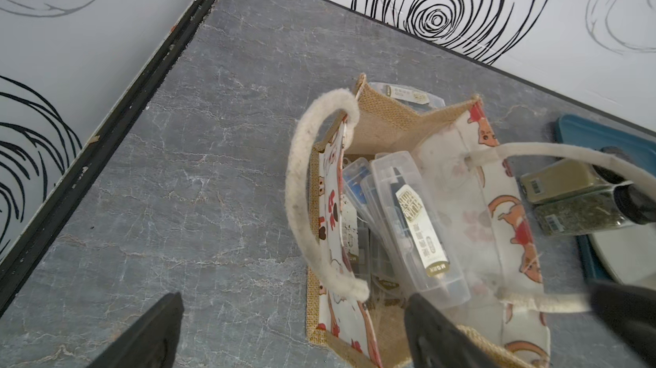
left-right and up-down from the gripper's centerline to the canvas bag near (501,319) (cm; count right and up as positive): (16.5, -11.7)
